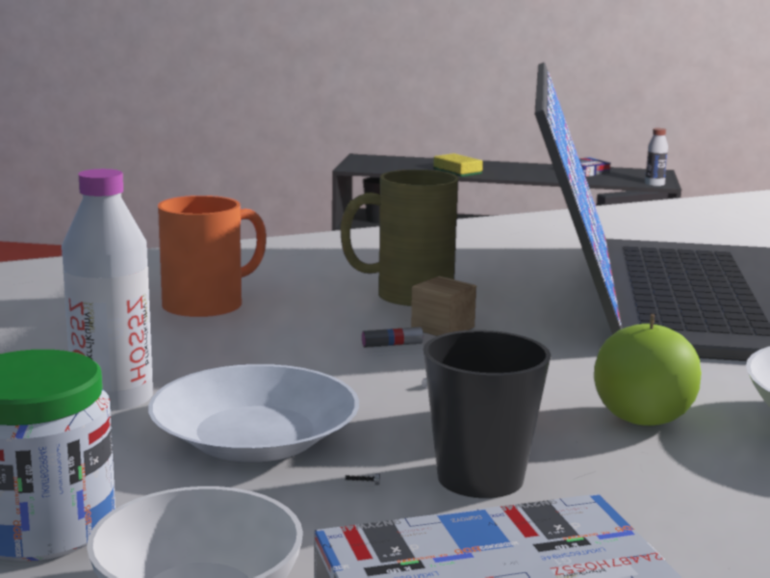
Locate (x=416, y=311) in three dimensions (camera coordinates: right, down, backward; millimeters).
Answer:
(27, 20, -1005)

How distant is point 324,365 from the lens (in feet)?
3.046

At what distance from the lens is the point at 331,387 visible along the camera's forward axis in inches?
32.79

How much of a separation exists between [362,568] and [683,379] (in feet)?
1.153

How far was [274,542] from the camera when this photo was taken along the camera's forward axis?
24.63 inches

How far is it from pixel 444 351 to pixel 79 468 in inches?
9.46

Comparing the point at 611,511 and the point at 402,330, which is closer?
the point at 611,511

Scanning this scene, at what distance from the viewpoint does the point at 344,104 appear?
14.252 feet

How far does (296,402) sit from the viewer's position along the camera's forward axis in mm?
837

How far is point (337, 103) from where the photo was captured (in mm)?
4347

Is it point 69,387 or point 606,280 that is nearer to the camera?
point 69,387

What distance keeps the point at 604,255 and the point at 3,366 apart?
2.041ft

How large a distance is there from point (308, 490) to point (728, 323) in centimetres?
45.8

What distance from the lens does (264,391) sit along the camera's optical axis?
0.848 m

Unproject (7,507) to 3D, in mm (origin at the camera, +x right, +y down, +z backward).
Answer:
(-202, 116, -623)

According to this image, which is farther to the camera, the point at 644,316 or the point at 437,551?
the point at 644,316

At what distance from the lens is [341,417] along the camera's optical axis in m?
0.790
